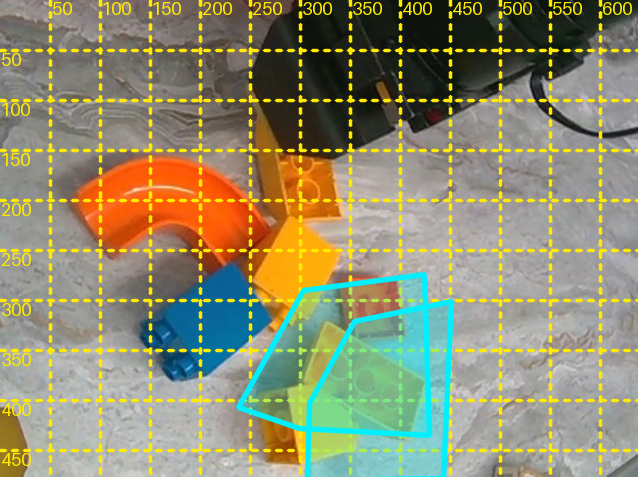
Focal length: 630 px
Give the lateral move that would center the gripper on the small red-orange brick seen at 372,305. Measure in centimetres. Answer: 2.0 to the right
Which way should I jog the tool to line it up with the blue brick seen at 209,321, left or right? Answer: left
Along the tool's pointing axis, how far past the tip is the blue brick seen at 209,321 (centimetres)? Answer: 14.1
